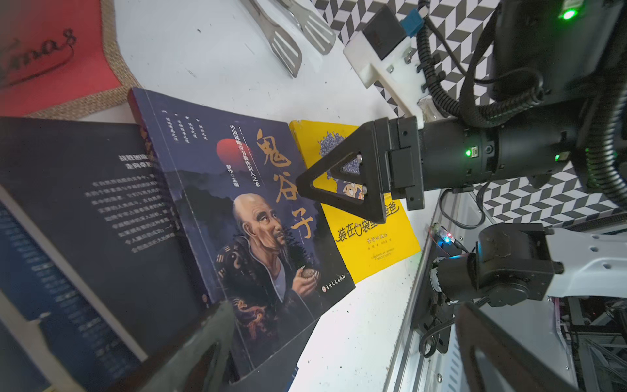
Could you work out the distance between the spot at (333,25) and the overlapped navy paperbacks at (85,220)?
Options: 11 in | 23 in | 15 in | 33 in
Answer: 23 in
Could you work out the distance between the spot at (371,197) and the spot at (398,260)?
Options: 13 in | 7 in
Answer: 7 in
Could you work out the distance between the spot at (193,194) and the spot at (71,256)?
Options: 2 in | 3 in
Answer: 3 in
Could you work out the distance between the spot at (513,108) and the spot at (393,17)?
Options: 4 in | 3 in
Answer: 4 in
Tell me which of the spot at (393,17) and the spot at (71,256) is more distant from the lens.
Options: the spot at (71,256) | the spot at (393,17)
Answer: the spot at (393,17)
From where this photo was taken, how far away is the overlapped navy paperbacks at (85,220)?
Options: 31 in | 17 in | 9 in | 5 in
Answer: 5 in
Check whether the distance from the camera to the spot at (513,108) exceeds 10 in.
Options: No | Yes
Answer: No
